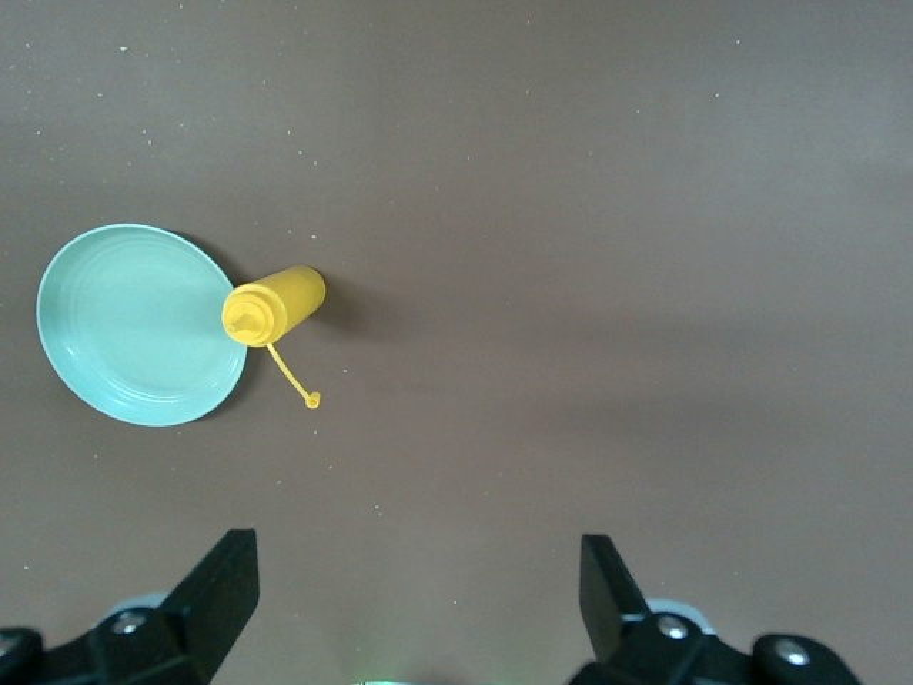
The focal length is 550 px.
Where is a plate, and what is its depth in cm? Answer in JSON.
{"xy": [131, 296], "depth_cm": 53.3}
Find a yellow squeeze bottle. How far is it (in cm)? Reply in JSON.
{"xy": [261, 310], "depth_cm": 39.1}
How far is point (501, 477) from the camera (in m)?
0.595
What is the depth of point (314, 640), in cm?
65.0
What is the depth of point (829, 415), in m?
0.581
